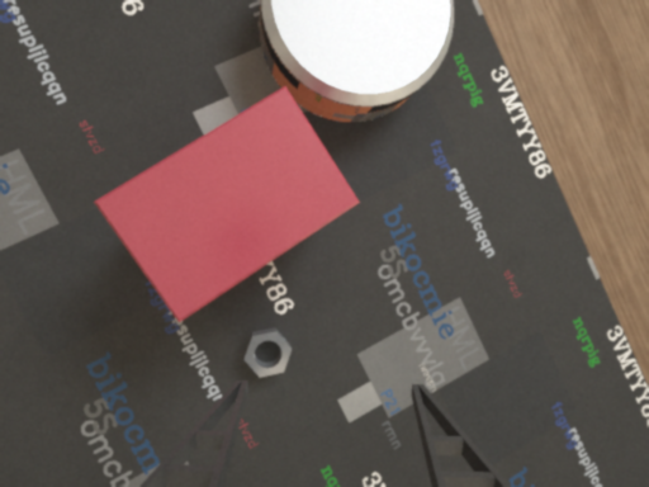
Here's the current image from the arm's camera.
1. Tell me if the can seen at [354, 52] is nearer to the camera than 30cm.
yep
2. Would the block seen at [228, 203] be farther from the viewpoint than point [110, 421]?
nope
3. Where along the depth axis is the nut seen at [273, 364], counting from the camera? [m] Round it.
0.21m.
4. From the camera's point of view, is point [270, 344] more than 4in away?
yep
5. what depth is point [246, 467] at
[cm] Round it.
I'd say 22cm.
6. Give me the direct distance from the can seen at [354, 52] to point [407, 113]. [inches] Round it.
About 2in apart.
